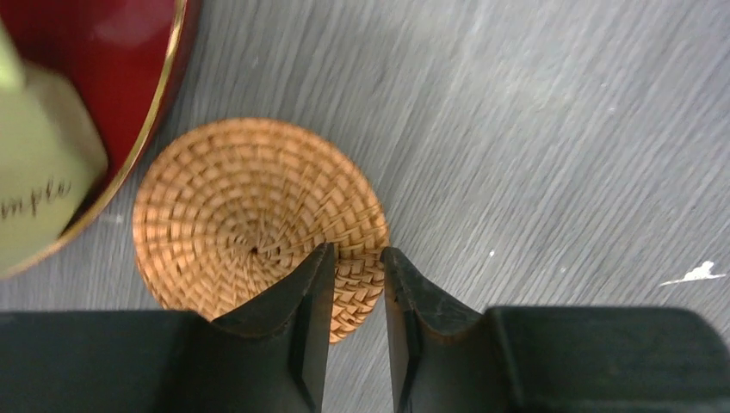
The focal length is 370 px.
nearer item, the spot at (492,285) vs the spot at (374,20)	the spot at (374,20)
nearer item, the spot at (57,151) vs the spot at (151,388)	the spot at (151,388)
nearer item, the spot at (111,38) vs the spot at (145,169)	the spot at (111,38)
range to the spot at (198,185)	14.3 centimeters
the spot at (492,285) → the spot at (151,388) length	14.7 centimeters
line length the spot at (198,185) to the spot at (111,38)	5.9 centimeters
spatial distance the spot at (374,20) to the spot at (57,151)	10.9 centimeters
